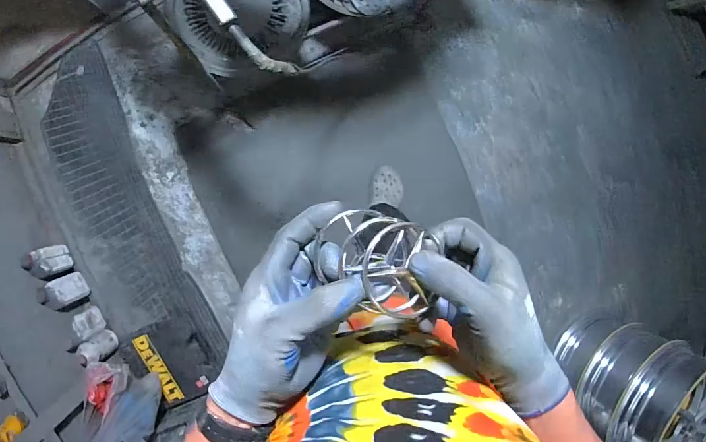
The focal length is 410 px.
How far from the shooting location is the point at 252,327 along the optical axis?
0.268 meters

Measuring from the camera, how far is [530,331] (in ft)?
0.898

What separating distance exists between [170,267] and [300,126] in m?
0.593

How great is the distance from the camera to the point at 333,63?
1.160 meters

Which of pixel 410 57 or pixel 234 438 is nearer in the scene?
pixel 234 438

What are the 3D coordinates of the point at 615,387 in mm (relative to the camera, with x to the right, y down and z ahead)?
(895, 515, 1047)

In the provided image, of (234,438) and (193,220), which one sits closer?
(234,438)

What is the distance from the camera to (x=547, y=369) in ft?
0.899

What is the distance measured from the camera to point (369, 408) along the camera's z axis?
0.912 ft

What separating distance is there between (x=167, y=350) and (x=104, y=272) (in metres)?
0.336

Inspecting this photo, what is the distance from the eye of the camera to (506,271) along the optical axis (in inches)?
11.47

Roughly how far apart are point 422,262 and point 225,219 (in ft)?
3.225

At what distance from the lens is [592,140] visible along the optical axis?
4.089 ft

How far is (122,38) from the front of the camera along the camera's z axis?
109.6 centimetres

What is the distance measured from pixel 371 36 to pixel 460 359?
107.8cm

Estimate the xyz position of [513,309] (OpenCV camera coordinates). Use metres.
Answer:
(0.116, 0.061, 0.269)

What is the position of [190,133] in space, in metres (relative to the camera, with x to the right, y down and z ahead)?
(-0.496, -0.278, 1.160)

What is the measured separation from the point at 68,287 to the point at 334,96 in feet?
3.285

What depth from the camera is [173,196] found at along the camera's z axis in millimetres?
1165

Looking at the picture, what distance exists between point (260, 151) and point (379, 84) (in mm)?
417

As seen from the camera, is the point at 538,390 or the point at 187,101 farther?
the point at 187,101
